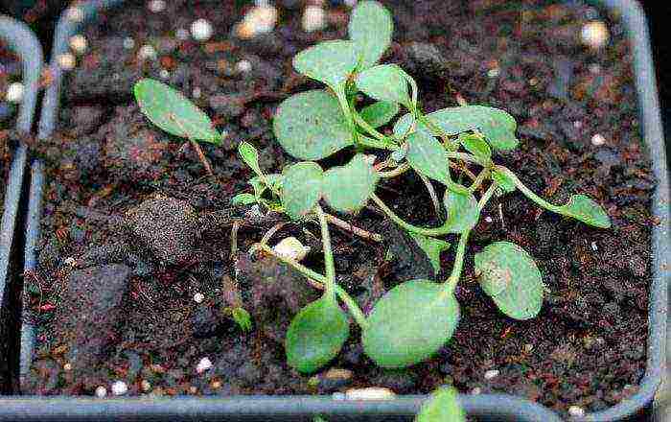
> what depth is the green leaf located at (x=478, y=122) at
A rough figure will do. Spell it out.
nineteen centimetres
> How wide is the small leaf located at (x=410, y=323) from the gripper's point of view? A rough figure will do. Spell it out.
one centimetre
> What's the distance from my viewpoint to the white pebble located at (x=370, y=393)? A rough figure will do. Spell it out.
eighteen centimetres
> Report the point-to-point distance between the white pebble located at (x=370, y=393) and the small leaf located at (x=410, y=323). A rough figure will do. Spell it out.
one centimetre
